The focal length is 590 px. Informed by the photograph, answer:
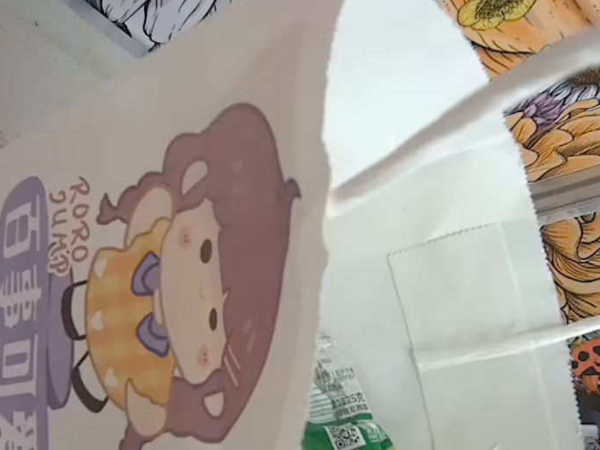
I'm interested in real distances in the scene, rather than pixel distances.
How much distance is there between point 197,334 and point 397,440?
143mm

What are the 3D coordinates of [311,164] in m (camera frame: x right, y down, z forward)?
(0.001, -0.009, 0.101)

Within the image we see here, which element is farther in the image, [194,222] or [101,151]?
[101,151]

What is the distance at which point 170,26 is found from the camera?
0.506 meters

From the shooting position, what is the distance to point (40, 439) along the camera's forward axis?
13.5 centimetres

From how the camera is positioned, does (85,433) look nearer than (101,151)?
Yes

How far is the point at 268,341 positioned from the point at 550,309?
0.468ft

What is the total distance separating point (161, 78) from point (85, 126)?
0.030 m

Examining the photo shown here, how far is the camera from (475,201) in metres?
0.207

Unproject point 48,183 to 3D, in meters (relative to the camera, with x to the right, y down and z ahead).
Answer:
(-0.069, -0.010, 0.159)

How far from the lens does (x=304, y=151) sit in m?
0.103

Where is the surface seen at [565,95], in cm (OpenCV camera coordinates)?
(26.3, -11.6, 63.5)

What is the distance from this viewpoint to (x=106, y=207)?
14.0cm

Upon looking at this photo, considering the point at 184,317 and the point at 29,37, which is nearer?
the point at 184,317

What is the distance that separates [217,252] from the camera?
0.369 ft

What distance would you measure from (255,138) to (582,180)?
0.737 m

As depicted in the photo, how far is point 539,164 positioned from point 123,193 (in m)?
0.691

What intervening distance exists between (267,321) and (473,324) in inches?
5.33

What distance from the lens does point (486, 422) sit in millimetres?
216

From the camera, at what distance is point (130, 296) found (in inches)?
4.96

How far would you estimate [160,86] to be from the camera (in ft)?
0.452

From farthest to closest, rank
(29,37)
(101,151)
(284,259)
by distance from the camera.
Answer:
1. (29,37)
2. (101,151)
3. (284,259)

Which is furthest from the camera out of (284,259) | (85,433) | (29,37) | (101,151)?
(29,37)
